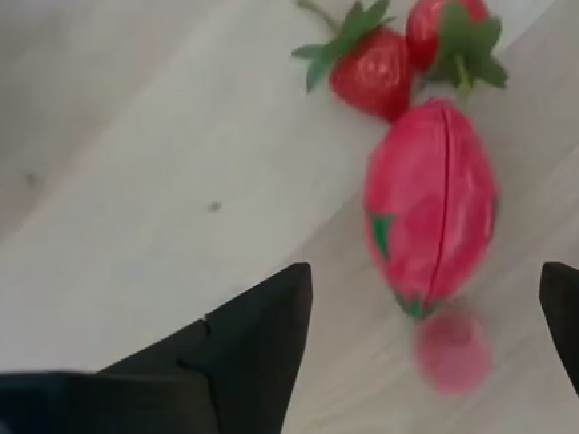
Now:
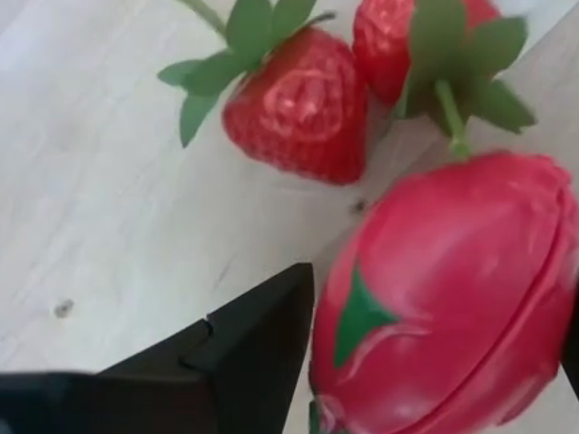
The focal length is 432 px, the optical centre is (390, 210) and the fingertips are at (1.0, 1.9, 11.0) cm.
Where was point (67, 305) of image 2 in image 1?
[216, 206]
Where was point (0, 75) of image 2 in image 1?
[191, 53]
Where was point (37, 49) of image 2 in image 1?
[215, 37]
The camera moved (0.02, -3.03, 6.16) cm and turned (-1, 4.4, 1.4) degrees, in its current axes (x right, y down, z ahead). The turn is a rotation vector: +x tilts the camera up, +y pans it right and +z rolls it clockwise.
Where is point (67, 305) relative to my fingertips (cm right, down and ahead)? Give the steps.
Same point in image 1: (216, 206)
Lens distortion: small
With the camera's turn undone = (216, 206) rotated by (1, -4.4, -1.4) degrees = (176, 203)
Parallax in x = 176 − 67 = 109 px
Pixels from centre = 176 − 390 = -214 px
Depth = (focal length × move right − pixels from centre × move ahead) / parallax = (432 × 0.02 − (-214) × 6.16) / 109 = (8.64 − (-1318.24)) / 109 = 1326.88 / 109 = 12.2 cm
Right of the camera ≈ -9.3 cm
Down from the camera ≈ 2.7 cm
From the fingertips = (right, down, depth) − fingertips = (-9.3, 2.7, 12.2) − (1.0, 1.9, 11.0) = (-10.3, 0.8, 1.2) cm
Between the fingers? no
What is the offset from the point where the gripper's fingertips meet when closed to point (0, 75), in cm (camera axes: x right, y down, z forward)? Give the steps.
Same point in image 1: (191, 53)
Lens distortion: small
With the camera's turn undone = (191, 53) rotated by (1, -4.4, -1.4) degrees = (144, 43)
Parallax in x = 144 − 0 = 144 px
Pixels from centre = 144 − 390 = -246 px
Depth = (focal length × move right − pixels from centre × move ahead) / parallax = (432 × 0.02 − (-246) × 6.16) / 144 = (8.64 − (-1515.36)) / 144 = 1524 / 144 = 10.6 cm
Right of the camera ≈ -9.7 cm
Down from the camera ≈ -3.4 cm
From the fingertips = (right, down, depth) − fingertips = (-9.7, -3.4, 10.6) − (1.0, 1.9, 11.0) = (-10.7, -5.3, -0.4) cm
Between the fingers? no
